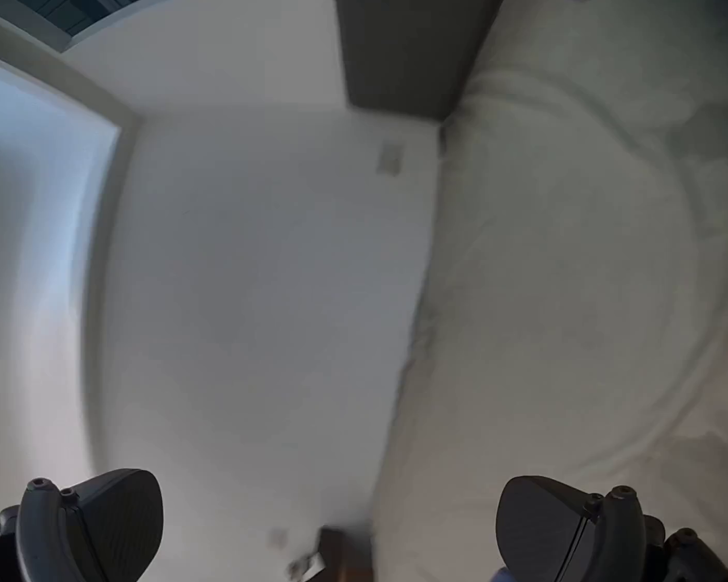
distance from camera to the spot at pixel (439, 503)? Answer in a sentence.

The distance between the lens and the spot at pixel (439, 503) is 62.5 cm.

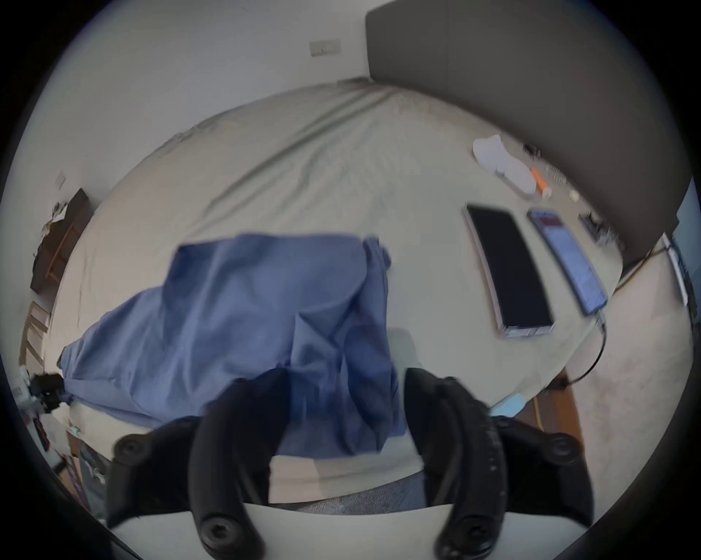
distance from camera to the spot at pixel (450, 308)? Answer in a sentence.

The distance between the lens and the spot at pixel (450, 308) is 16.2 cm.

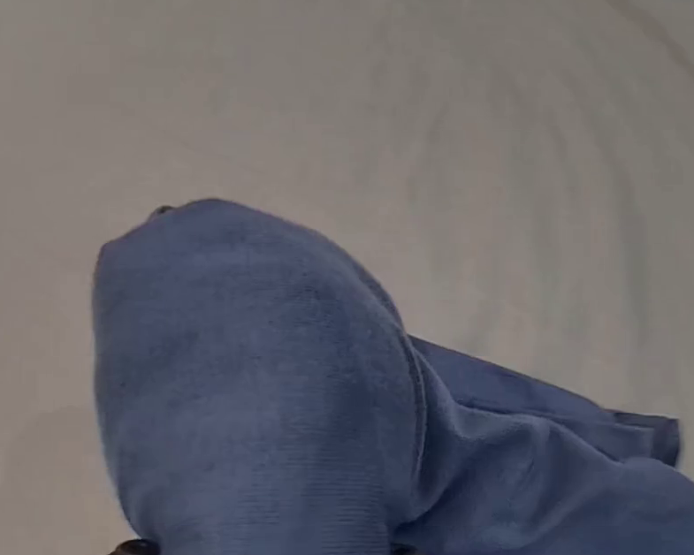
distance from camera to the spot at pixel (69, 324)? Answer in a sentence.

The distance between the lens and the spot at pixel (69, 324) is 17.7 cm.

